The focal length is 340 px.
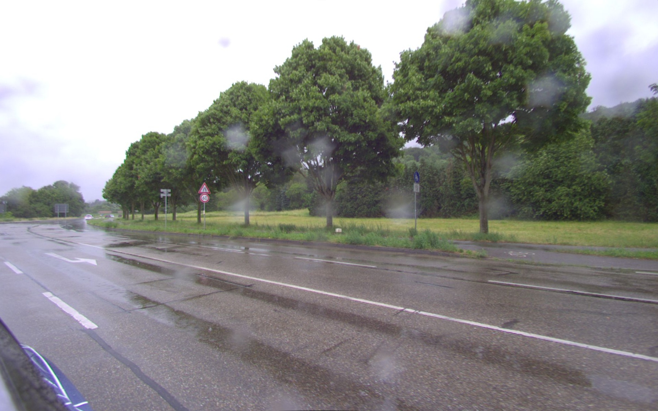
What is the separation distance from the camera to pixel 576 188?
116 feet

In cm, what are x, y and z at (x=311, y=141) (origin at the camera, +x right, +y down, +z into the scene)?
(-74, -356, 1977)

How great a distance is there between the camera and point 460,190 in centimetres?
4757

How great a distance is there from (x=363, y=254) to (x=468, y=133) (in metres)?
6.36

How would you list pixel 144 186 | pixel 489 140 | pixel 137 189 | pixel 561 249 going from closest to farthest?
pixel 561 249
pixel 489 140
pixel 144 186
pixel 137 189

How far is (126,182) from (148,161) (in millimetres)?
10286

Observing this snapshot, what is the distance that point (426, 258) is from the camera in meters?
12.0

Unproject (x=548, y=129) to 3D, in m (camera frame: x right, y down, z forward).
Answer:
(9.46, -3.04, 14.37)

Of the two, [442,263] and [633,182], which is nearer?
[442,263]

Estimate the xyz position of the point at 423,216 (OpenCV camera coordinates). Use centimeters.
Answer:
(1460, 174, 5001)

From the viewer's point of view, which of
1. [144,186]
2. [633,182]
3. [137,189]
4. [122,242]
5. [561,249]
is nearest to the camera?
[561,249]

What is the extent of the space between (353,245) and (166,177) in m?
29.0

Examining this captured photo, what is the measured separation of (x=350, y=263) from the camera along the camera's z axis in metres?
14.0

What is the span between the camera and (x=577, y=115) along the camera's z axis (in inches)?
546

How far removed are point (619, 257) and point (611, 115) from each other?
37.3 meters

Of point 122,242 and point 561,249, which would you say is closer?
point 561,249

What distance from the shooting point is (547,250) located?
44.4 ft

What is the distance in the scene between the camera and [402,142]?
21.0 m

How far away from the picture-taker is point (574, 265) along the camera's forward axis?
9.53 metres

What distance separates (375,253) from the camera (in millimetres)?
13050

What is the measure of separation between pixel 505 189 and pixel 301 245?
1357 inches

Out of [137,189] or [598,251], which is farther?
[137,189]

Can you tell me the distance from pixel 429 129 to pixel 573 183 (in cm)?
3162
